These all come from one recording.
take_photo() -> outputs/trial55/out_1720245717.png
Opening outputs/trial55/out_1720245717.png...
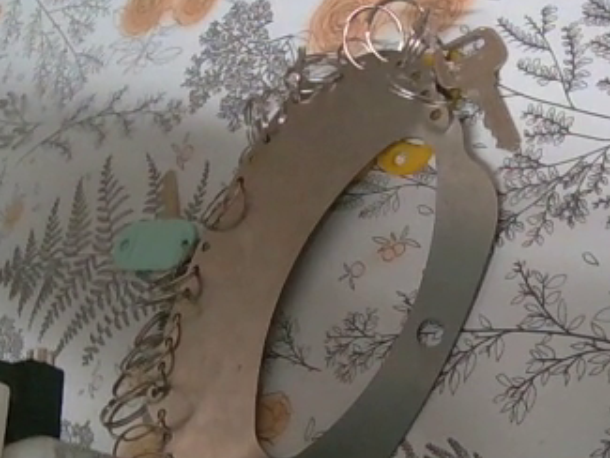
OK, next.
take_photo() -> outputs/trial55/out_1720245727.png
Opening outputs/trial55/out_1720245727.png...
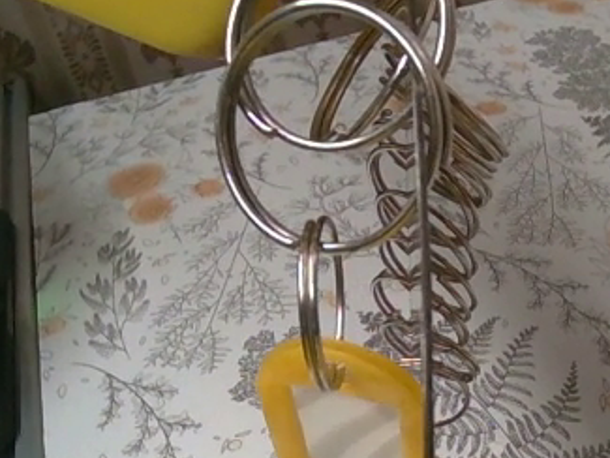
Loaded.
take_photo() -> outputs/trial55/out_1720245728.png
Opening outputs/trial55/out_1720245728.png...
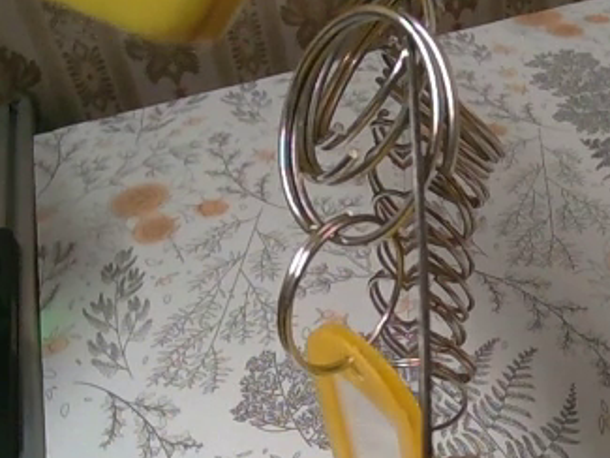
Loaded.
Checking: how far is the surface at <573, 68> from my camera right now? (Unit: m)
About 0.585 meters
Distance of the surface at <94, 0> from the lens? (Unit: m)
About 0.080 meters
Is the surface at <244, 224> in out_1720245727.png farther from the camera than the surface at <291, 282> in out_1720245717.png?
Yes
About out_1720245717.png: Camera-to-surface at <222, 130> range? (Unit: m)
About 0.328 meters
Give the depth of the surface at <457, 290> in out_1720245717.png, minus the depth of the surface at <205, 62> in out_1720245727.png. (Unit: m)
-0.494 meters
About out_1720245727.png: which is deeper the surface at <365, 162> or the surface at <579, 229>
The surface at <365, 162>
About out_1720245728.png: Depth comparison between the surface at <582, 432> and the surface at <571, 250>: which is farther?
The surface at <571, 250>
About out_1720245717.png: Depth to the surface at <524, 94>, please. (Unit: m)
About 0.236 meters
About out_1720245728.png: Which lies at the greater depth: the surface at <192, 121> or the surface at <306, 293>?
The surface at <192, 121>
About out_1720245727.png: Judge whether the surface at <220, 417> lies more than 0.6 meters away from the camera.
No
